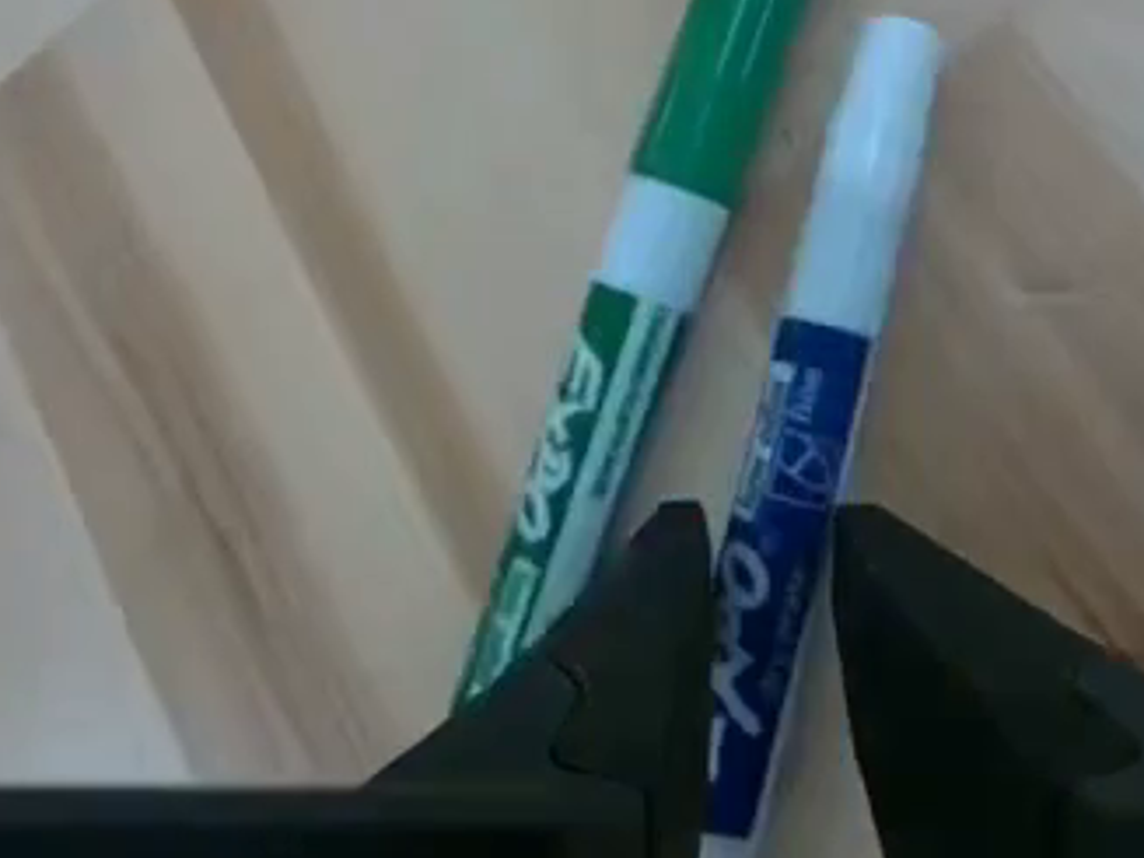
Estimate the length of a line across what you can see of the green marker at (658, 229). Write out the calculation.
Real size ≈ 1.0 cm
Edge pixels: (617, 215), (716, 250)
Apparent size = √((716 - 617)² + (250 - 215)²) = 105 px
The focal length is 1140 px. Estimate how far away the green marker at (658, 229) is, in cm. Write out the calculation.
Distance from the camera = focal length · real size / apparent size = 1140 · 1.0 / 105 = 10.9 cm
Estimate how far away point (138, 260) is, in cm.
14.4
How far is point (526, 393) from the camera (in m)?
0.126
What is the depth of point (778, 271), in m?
0.118
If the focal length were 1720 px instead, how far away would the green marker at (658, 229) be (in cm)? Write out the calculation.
Distance from the camera = focal length · real size / apparent size = 1720 · 1.0 / 105 = 16.4 cm
